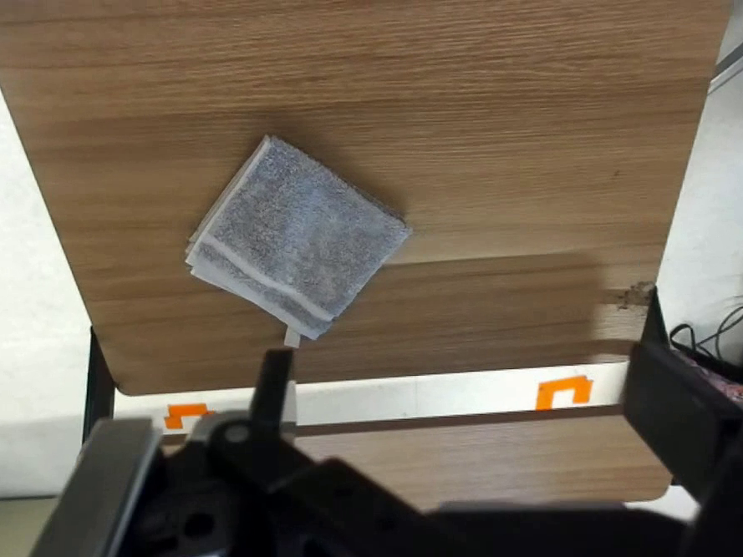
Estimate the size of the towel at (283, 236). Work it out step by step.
Real size ≈ 16.2 cm
Opposite edges: (223, 192), (358, 292)
Size in pixels = √((358 - 223)² + (292 - 192)²) = 168 px
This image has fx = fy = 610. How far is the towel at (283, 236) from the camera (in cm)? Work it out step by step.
Distance = focal length × real size / size in pixels = 610 × 16.2 / 168 = 58.8 cm
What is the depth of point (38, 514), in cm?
197.1
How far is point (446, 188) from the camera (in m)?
0.591
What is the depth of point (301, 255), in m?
0.592
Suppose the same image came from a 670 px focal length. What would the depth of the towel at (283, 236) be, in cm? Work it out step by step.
Distance = focal length × real size / size in pixels = 670 × 16.2 / 168 = 64.6 cm
